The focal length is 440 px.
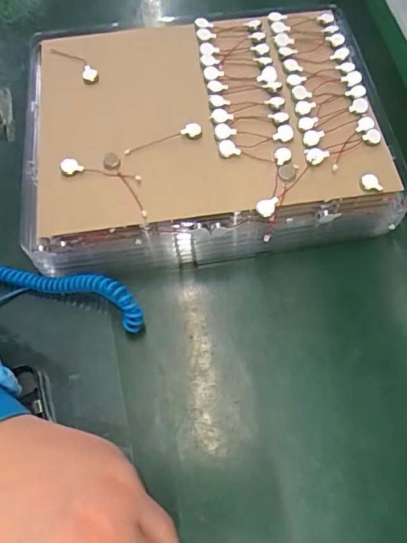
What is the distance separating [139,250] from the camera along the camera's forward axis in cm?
24.9

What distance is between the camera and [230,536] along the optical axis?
21.0 centimetres

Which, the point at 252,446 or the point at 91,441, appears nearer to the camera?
the point at 91,441

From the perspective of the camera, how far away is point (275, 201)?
233mm

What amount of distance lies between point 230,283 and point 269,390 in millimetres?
64

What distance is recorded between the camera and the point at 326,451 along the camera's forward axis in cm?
22.1

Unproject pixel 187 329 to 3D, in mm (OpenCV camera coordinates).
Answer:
(-9, 33, 251)

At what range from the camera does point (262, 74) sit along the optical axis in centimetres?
26.5

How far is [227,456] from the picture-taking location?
224mm

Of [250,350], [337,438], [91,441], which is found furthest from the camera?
[250,350]

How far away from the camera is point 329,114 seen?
0.838ft

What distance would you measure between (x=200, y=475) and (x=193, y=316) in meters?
0.082

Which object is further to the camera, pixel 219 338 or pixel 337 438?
pixel 219 338

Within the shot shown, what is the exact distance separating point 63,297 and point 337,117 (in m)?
0.194

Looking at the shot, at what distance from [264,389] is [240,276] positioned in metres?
0.066

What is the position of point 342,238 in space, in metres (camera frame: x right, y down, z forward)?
(0.084, -0.020, 0.263)

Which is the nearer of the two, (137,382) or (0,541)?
(0,541)

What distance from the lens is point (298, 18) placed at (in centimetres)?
28.3

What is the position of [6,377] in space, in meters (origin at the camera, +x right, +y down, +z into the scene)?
(-0.083, 0.045, 0.193)

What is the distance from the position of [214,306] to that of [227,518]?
106mm

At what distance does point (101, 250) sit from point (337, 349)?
141 millimetres

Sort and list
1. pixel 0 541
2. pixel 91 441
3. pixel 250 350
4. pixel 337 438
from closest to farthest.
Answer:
pixel 0 541 → pixel 91 441 → pixel 337 438 → pixel 250 350

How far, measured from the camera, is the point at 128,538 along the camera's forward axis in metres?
0.162
